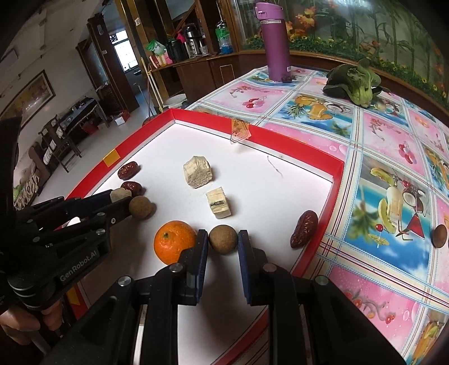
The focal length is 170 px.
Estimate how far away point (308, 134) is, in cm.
19.6
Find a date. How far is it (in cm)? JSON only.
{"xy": [304, 229], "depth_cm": 11.0}
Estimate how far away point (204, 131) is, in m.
0.227
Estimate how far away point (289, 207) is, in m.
0.137
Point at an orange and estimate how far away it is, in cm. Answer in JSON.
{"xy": [174, 243], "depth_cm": 10.2}
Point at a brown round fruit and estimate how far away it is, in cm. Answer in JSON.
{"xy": [223, 239], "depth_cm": 11.0}
